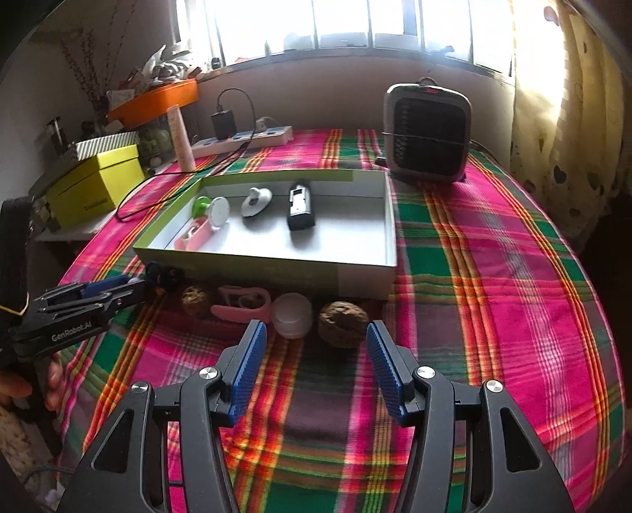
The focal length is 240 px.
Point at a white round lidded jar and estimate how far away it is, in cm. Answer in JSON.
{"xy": [293, 315], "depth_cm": 15.3}
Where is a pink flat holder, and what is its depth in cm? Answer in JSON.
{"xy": [243, 304], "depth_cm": 16.7}
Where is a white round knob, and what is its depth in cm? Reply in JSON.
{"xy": [257, 201], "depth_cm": 25.0}
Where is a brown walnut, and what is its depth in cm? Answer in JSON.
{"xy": [194, 300], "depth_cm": 16.1}
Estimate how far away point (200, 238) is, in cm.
23.3
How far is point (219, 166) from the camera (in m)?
0.415
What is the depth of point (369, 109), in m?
0.523
